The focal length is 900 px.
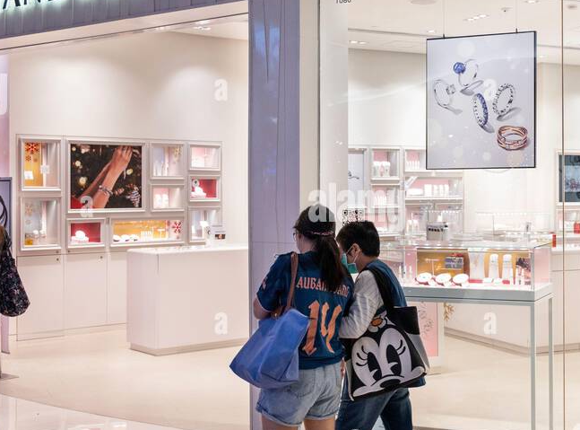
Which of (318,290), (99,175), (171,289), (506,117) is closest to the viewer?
(318,290)

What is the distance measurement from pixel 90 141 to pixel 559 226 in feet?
19.6

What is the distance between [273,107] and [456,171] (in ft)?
3.85

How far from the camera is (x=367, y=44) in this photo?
18.0 feet

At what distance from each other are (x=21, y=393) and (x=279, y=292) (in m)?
4.32

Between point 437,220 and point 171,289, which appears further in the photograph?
point 171,289

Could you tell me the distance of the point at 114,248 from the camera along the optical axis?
10.3 meters

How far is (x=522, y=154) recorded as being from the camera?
5.15 meters

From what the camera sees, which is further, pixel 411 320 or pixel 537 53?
pixel 537 53

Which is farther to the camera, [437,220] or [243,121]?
[243,121]

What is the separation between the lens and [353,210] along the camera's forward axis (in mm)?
5483

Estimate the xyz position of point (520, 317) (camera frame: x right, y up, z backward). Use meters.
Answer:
(1.39, -0.62, -5.32)

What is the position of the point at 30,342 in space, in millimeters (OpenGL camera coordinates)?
(-2684, -1329, -9519)

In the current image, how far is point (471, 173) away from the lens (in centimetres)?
541

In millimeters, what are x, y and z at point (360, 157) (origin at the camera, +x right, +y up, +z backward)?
(430, 346, -5426)

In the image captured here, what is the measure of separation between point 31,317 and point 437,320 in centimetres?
531

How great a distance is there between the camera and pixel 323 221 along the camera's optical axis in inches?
141

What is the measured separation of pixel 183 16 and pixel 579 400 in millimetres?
3864

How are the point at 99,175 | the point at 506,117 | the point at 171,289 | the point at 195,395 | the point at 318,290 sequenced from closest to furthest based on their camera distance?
the point at 318,290 < the point at 506,117 < the point at 195,395 < the point at 171,289 < the point at 99,175

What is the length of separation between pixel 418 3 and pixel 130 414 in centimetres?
347

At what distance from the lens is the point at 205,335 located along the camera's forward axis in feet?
29.3

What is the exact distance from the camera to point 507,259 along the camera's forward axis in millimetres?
5240

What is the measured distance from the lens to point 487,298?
5194mm
